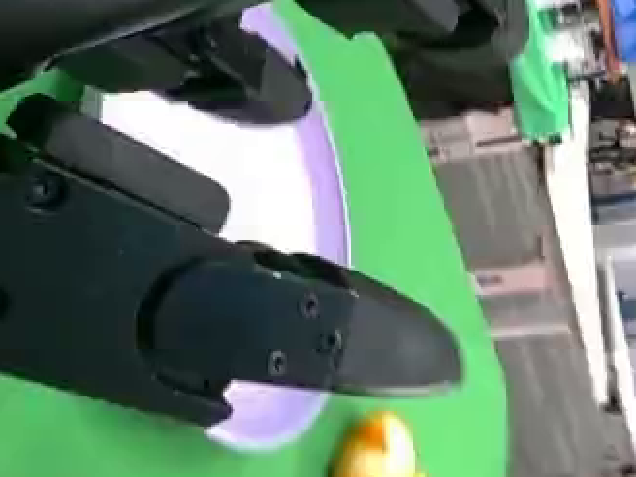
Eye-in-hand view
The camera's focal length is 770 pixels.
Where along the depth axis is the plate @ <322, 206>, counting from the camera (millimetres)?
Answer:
408 mm
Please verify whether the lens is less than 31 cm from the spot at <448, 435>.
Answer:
no
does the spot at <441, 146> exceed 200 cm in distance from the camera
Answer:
no
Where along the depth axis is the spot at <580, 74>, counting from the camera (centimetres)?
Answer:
123.4 cm
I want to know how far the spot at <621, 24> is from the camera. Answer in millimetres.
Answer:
1093 mm
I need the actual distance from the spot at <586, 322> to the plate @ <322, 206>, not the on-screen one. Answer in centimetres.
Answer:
118.5 cm
